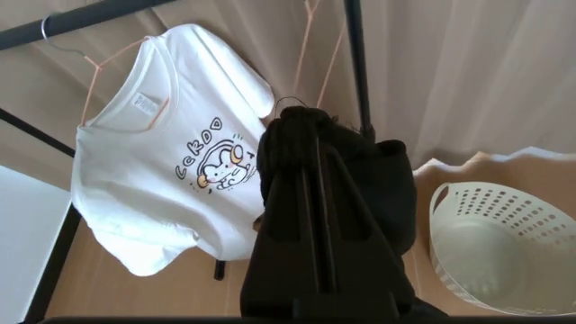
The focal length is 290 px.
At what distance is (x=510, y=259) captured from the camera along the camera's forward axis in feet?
3.562

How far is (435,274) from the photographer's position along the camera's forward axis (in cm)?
115.5

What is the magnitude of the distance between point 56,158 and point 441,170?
5.887ft

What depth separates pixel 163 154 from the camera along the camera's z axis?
619 millimetres

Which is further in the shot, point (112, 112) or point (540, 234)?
point (540, 234)

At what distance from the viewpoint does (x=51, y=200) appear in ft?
5.045

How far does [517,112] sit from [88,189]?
1220 millimetres

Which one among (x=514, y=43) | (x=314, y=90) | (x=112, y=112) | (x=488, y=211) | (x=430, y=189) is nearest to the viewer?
(x=112, y=112)

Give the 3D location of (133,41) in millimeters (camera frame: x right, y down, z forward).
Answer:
(-396, -308, 745)

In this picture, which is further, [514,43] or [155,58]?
[514,43]

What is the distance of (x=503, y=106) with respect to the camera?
3.091 ft

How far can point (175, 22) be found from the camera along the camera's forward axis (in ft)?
2.203

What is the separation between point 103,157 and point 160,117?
0.440ft

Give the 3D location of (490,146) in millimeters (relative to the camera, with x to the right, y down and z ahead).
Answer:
(814, -64, 1178)

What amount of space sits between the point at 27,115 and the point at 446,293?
167.6 cm

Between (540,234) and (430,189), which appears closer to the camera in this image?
(540,234)

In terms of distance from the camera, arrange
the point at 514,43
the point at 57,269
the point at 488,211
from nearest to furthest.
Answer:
the point at 514,43
the point at 488,211
the point at 57,269

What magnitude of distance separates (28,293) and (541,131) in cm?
227.2

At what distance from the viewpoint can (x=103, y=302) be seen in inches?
59.18

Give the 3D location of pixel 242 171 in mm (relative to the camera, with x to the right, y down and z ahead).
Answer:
(-131, 26, 847)

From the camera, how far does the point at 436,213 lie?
3.313ft

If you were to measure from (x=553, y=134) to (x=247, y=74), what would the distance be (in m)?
1.136

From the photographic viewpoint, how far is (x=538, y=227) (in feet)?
3.180
